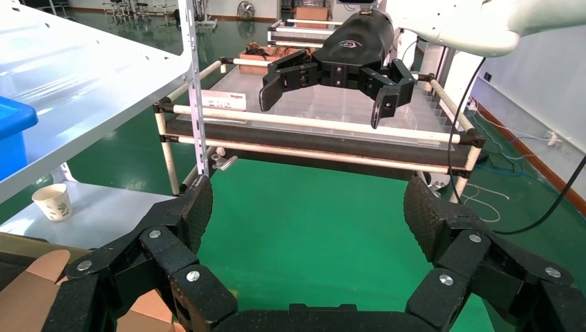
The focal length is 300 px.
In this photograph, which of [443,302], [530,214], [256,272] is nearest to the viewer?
[443,302]

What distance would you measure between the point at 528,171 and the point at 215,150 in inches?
96.94

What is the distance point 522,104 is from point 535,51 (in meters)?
0.44

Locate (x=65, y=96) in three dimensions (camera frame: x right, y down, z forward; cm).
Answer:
(-35.6, -11.4, 46.5)

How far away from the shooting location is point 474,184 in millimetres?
2167

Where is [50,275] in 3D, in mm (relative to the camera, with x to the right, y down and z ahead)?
(-352, 153, 431)

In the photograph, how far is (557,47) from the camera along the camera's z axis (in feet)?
7.55

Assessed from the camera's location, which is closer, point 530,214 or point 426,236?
point 426,236

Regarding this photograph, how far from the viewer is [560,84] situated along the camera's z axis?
223.1 centimetres

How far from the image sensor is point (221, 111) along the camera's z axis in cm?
102.6

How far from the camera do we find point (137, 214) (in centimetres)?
84.8

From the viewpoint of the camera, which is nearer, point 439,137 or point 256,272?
point 256,272

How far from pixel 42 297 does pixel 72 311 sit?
0.47m

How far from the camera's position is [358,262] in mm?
575

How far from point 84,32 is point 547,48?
3.11 m

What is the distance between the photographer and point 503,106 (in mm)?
2822

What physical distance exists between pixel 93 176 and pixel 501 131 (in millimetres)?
3464

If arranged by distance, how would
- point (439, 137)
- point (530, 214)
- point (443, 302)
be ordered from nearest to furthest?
point (443, 302) → point (439, 137) → point (530, 214)

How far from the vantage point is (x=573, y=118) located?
209.4 centimetres

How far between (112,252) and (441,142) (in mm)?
1041

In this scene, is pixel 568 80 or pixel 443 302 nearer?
pixel 443 302

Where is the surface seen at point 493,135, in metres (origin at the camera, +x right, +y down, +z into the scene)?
(1.883, -0.318, 2.809)

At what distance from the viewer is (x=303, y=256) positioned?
0.58 meters
